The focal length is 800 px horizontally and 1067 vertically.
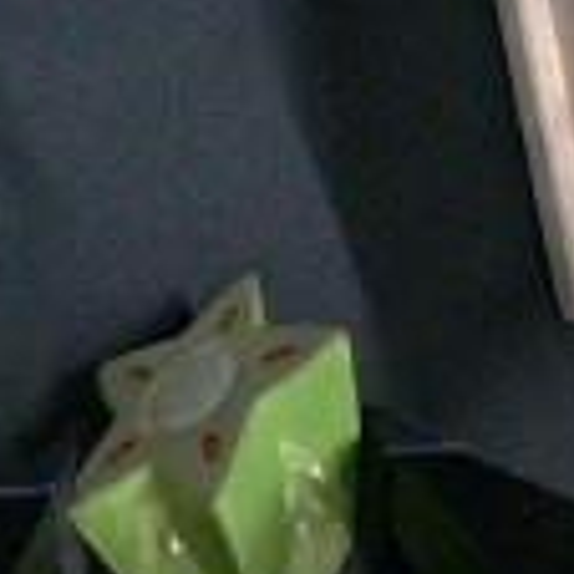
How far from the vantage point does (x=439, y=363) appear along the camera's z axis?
205mm

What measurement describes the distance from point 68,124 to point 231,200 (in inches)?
1.54

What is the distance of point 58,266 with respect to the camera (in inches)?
6.82

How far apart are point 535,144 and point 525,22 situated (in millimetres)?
23

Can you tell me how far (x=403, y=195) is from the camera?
0.653ft

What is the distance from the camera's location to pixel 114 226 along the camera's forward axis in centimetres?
17.7

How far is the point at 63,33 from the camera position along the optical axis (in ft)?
0.560

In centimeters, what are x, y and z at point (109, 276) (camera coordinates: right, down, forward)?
(-4.0, -0.2, 17.7)

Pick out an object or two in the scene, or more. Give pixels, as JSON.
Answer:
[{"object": "starfruit", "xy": [215, 474]}]

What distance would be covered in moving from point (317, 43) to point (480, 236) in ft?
0.182

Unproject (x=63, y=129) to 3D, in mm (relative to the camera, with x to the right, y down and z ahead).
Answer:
(-49, -26, 172)

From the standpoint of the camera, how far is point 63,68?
0.171 metres

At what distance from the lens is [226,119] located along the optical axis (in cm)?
18.4

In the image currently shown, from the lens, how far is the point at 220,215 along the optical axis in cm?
18.5

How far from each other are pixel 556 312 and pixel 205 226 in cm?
9.5
